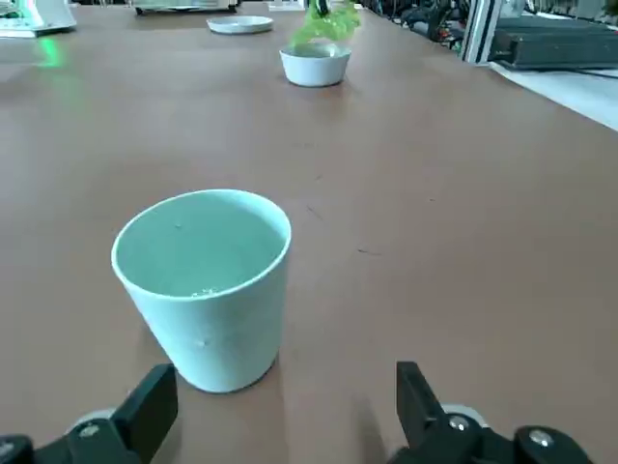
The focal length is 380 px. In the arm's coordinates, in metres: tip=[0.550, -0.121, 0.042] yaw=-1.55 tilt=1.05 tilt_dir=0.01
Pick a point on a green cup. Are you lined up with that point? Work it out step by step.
Green cup: pixel (203, 300)
Spot straight below the gripper: (292, 417)
Offset right in the image ≈ -0.030 m
Offset up in the image ≈ 0.002 m
Image right, in the arm's axes = (cos(yaw), sin(yaw)) = (cos(-1.55), sin(-1.55)) = (0.021, -1.000)
Image up, in the arm's axes = (-sin(yaw), cos(yaw)) = (1.000, 0.021)
Move = offset right × image right + offset up × image up = -0.030 × (0.021, -1.000) + 0.002 × (1.000, 0.021) = (0.001, 0.030) m
Target = tip + move = (0.550, -0.121) + (0.001, 0.030) = (0.551, -0.091) m
Distance to move = √(0.001² + 0.030²) = 0.030 m
Lined up (within 0.02 m)? 0.030 ≥ 0.02, so no
